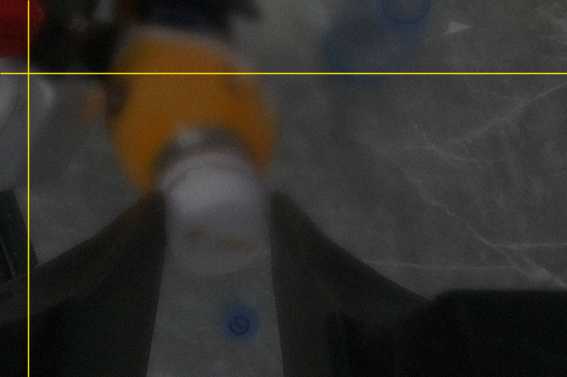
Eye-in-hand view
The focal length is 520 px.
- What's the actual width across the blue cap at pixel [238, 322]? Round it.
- approx. 3 cm
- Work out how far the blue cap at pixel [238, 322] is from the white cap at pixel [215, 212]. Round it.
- approx. 36 cm
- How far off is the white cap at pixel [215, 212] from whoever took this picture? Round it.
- approx. 14 cm
